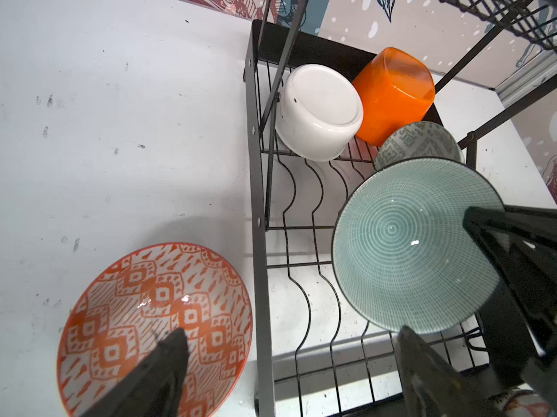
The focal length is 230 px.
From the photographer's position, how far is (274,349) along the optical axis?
9.17 inches

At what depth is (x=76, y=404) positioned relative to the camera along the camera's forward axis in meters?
0.15

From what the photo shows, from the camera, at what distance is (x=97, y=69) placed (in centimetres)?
28.7

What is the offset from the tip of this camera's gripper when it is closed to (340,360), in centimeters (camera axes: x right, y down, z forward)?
(6.0, 9.8, 14.7)

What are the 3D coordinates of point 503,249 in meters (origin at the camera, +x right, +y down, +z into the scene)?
(0.140, 0.024, 0.139)

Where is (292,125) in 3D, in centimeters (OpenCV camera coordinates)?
(1.7, -8.8, 26.4)

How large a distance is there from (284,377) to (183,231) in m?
0.16

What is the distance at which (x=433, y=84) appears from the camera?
0.30 meters

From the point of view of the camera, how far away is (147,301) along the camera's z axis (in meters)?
0.21

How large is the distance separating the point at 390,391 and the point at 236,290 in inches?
7.72

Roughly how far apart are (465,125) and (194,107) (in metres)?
0.54

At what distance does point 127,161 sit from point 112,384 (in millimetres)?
189

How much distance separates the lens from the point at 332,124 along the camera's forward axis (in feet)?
0.84

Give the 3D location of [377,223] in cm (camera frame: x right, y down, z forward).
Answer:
(8.3, 1.2, 19.2)

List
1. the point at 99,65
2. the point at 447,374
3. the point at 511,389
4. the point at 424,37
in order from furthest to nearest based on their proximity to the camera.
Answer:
the point at 424,37 > the point at 99,65 > the point at 511,389 > the point at 447,374

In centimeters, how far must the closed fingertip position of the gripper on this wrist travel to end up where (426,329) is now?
12.6

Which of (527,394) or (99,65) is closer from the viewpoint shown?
(527,394)

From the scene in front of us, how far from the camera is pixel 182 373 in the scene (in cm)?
9.4

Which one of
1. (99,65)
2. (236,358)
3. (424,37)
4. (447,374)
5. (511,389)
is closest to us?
(447,374)

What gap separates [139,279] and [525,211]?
0.27 metres

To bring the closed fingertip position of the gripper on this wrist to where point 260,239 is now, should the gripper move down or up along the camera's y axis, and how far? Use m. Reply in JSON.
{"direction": "up", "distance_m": 0.023}

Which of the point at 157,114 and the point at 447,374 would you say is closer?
the point at 447,374

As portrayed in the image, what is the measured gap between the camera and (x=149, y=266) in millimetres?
197

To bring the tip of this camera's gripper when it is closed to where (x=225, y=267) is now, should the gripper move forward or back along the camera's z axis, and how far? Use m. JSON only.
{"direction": "forward", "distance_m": 0.103}

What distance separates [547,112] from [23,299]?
0.98 metres

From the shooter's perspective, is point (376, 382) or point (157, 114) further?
point (157, 114)

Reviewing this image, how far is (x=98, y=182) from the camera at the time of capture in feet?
0.80
